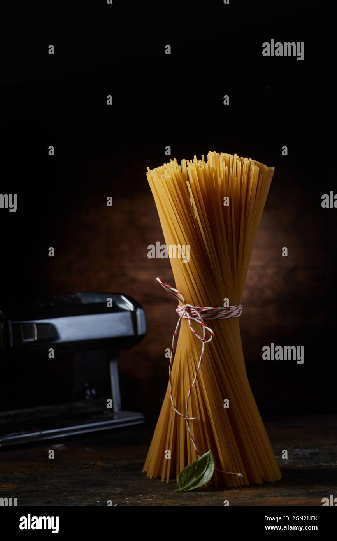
depth at the green basil leaf at <196, 473> (m) = 0.784
depth at the bundle of dry spaghetti at <208, 287> (m) = 0.802
depth at point <187, 462> (m) = 0.804
depth at point <174, 181> (m) = 0.794
depth at the twine bow at <199, 320> (m) = 0.802
depth at point <223, 278> (m) = 0.805
range to point <86, 18> (m) = 1.032
